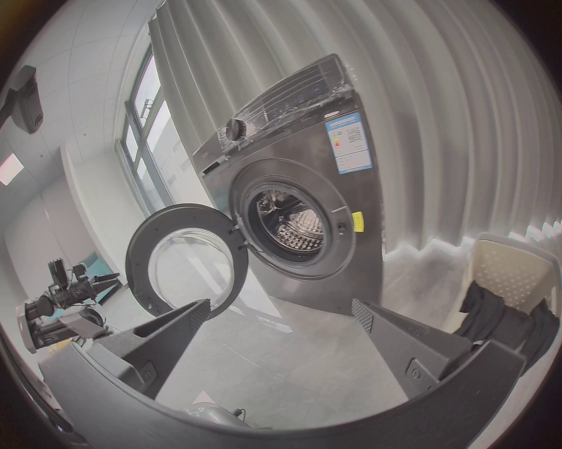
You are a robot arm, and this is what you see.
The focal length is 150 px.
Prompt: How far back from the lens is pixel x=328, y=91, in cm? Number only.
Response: 21.5

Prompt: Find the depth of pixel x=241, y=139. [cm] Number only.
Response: 36.6

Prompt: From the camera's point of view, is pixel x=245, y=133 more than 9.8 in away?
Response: Yes.

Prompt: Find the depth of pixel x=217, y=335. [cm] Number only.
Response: 70.3

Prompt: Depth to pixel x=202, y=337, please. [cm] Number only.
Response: 71.2

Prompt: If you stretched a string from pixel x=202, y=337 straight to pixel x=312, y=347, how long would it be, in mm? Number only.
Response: 644

